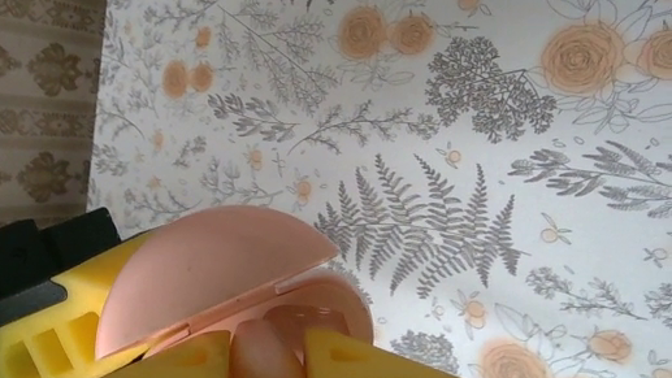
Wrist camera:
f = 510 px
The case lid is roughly 0.8 inches across.
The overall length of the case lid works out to 1.5 inches.
